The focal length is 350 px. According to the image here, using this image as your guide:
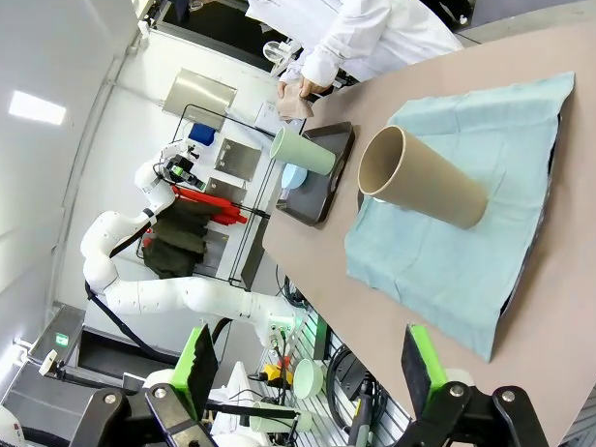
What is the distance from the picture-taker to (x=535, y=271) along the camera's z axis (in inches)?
12.76

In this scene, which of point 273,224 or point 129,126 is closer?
point 273,224

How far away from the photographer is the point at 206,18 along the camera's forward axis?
3847mm

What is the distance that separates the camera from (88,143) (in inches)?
135.71

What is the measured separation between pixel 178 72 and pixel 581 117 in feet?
14.194

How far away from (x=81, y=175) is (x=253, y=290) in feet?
8.255

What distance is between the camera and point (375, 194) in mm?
377

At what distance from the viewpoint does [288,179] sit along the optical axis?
1.065 m

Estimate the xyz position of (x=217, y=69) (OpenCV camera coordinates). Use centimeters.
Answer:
(-100.6, -191.9, 400.9)

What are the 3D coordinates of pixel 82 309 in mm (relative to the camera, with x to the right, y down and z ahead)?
(-2751, 1070, 3809)

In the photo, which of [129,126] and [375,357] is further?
[129,126]

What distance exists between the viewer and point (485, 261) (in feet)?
1.266

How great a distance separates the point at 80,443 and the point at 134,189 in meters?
4.277

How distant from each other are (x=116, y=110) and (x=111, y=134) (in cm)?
29.4

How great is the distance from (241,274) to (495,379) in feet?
14.303

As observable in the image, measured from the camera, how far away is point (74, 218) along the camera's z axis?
3.636 m

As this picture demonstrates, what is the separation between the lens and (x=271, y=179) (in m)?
4.451

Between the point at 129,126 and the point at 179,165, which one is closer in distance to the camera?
the point at 179,165

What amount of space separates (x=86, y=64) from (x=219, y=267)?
113.91 inches

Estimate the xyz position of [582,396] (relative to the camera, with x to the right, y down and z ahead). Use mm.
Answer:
(266, 159, 219)

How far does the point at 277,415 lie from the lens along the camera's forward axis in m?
0.793

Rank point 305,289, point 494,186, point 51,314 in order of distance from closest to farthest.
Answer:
1. point 494,186
2. point 305,289
3. point 51,314

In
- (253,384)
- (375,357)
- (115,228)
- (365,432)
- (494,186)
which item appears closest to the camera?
(494,186)
